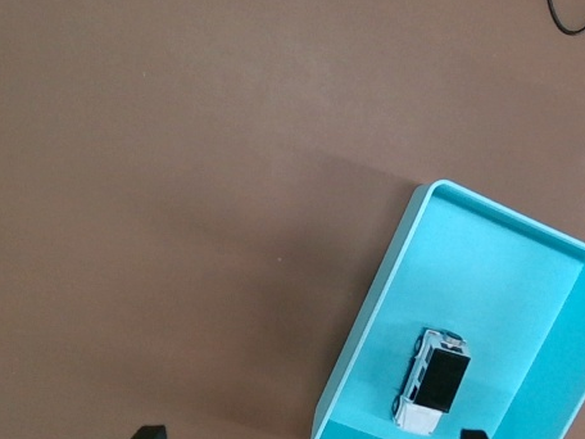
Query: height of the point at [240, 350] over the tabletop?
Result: Its height is 0.000 meters.
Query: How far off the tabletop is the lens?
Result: It's 0.546 meters up.
